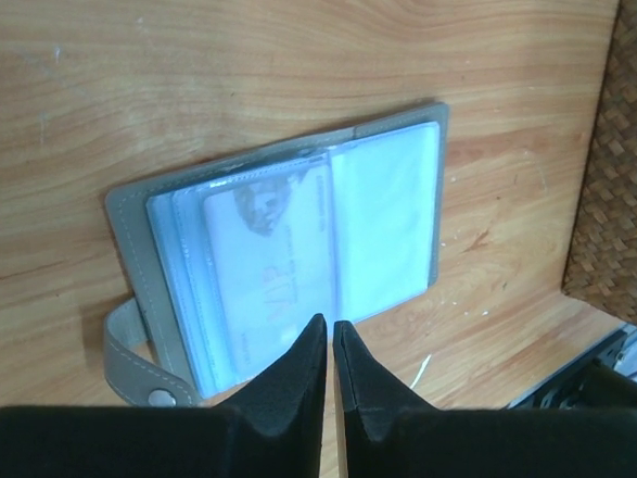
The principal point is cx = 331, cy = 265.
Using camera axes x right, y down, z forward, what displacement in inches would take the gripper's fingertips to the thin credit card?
[-1.0, -1.5, 1.4]
